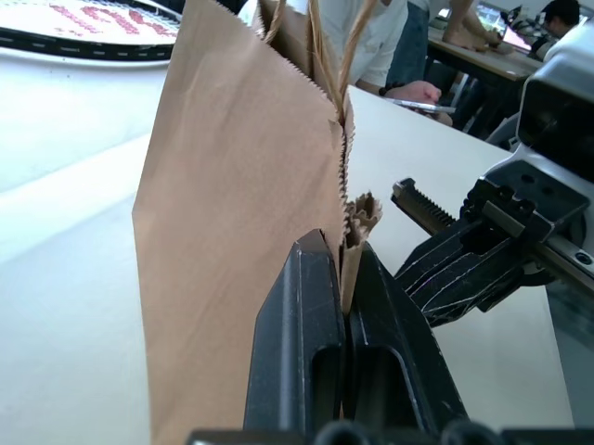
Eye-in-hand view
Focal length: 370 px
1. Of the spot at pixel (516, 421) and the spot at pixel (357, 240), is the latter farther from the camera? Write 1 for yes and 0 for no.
0
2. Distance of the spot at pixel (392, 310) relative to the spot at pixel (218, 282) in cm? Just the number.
8.2
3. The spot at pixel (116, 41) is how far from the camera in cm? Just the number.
41.0
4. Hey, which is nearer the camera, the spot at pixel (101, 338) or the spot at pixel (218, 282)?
spot at pixel (218, 282)
